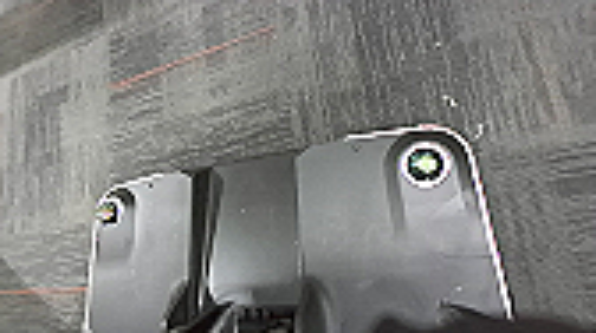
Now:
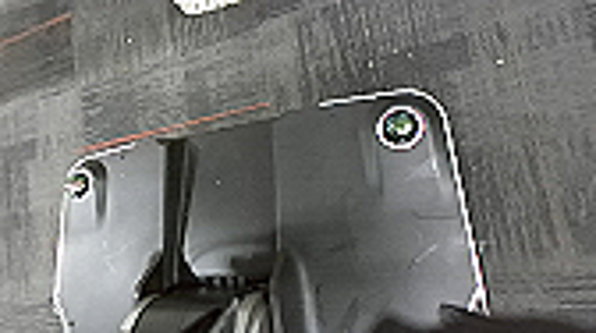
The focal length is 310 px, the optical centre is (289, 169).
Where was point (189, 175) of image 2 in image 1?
[214, 204]
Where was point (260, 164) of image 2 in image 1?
[283, 196]
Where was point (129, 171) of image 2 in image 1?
[157, 200]
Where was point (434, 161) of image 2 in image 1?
[461, 200]
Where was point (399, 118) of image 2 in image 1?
[423, 157]
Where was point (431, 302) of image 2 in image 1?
out of view
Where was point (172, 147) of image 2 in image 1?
[196, 178]
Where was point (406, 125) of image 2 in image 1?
[430, 164]
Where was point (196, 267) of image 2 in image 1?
[220, 299]
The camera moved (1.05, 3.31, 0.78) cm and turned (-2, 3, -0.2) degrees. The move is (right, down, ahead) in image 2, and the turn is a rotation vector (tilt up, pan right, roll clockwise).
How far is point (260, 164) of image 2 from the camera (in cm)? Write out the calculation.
In image 1: (283, 196)
Lens distortion: small
Without the rotation = (283, 196) rotated by (2, -3, 0.2) degrees = (267, 185)
Disparity in y = 185 - 164 = 21 px
Pixels from centre = 185 - 169 = 16 px
Depth = (focal length * move down - pixels from centre * move ahead) / disparity = (310 * 3.31 - 16 * 0.78) / 21 = (1026.1 - 12.48) / 21 = 1013.62 / 21 = 48.3 cm
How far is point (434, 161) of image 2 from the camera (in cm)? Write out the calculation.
In image 1: (461, 200)
Lens distortion: small
Without the rotation = (461, 200) rotated by (2, -3, 0.2) degrees = (440, 189)
Disparity in y = 189 - 161 = 28 px
Pixels from centre = 189 - 169 = 20 px
Depth = (focal length * move down - pixels from centre * move ahead) / disparity = (310 * 3.31 - 20 * 0.78) / 28 = (1026.1 - 15.6) / 28 = 1010.5 / 28 = 36.1 cm
